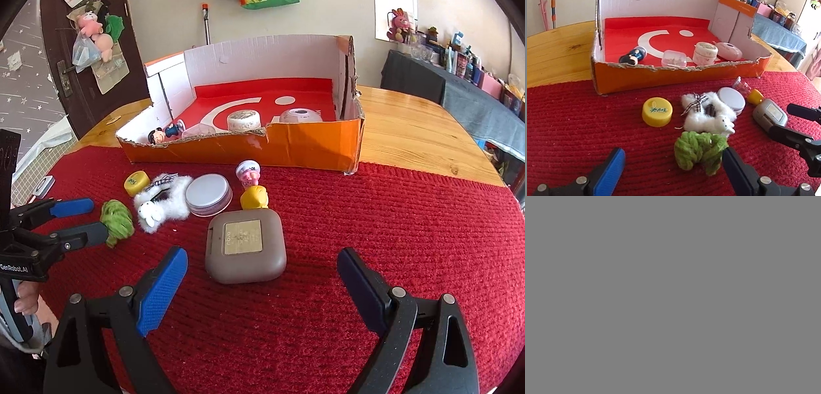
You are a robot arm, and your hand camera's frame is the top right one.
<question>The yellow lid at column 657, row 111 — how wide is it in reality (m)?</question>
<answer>0.03 m.</answer>
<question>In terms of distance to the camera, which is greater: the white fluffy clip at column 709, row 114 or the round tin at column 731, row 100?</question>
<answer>The round tin.</answer>
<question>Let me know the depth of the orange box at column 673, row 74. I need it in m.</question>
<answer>0.16 m.</answer>
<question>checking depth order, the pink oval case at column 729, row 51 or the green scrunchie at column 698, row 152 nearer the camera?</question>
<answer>The green scrunchie.</answer>
